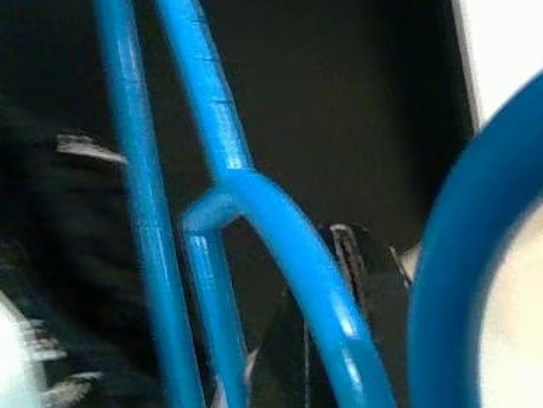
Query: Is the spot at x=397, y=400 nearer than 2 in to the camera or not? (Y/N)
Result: N
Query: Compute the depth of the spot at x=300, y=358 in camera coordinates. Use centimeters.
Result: 7.2 cm
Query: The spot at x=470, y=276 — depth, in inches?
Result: 2.2 in
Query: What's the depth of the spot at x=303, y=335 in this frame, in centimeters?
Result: 7.3 cm
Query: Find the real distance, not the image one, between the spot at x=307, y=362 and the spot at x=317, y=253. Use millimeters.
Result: 13 mm
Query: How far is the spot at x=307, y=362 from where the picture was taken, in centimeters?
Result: 7.1 cm
